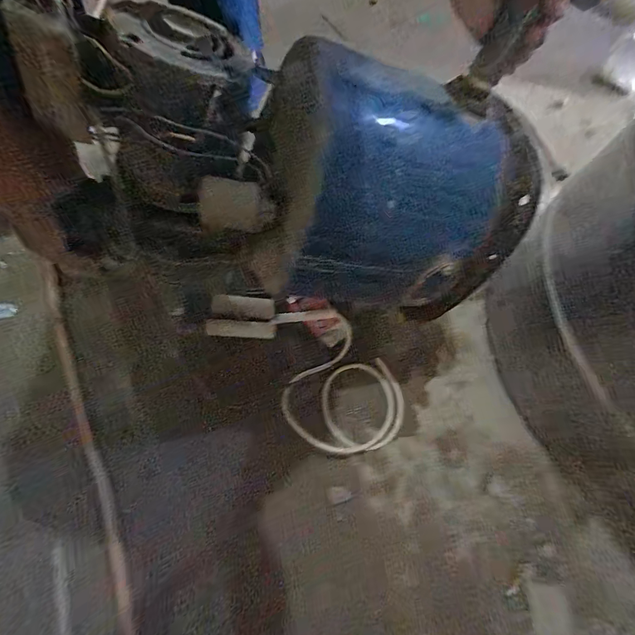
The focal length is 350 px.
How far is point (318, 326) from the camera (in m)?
0.729
